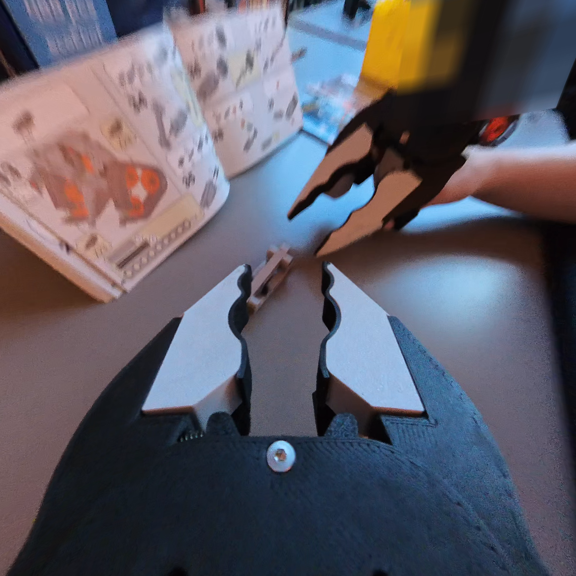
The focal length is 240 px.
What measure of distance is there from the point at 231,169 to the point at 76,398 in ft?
0.850

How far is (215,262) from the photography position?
0.227 meters

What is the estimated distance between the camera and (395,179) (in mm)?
199

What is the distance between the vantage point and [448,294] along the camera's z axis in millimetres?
243

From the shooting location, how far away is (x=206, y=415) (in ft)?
0.213

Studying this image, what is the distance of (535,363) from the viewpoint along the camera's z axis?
215mm

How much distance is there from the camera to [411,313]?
0.226 metres

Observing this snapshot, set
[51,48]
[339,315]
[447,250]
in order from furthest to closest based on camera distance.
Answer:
[447,250]
[51,48]
[339,315]

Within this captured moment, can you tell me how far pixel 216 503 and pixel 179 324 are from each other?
0.060 metres

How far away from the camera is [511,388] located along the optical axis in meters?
0.200

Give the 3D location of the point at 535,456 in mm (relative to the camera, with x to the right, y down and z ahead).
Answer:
(179, 122, 175)

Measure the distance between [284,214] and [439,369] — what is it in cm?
23.2

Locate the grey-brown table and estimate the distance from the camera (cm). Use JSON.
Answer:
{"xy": [436, 311], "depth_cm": 23.0}

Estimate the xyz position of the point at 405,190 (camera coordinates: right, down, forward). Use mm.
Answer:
(95, -79, 196)

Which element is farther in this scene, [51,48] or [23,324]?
[23,324]

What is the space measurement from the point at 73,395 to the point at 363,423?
0.618 feet

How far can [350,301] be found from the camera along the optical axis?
0.101 m

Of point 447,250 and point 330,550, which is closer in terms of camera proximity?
point 330,550
